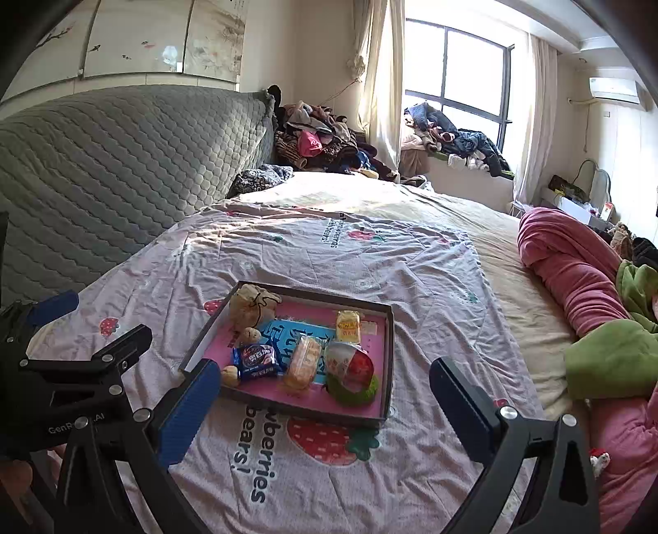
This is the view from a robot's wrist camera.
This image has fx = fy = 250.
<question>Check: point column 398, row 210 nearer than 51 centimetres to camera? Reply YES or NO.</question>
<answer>NO</answer>
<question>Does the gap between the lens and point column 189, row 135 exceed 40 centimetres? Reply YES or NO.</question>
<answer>YES</answer>
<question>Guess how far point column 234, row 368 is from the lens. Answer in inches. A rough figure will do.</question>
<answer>13 inches</answer>
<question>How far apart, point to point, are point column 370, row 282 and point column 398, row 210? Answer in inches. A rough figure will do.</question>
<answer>24 inches</answer>
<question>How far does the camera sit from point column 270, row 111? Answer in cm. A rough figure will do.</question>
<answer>138 centimetres</answer>
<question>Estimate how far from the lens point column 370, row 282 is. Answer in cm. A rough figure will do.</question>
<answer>55 centimetres</answer>
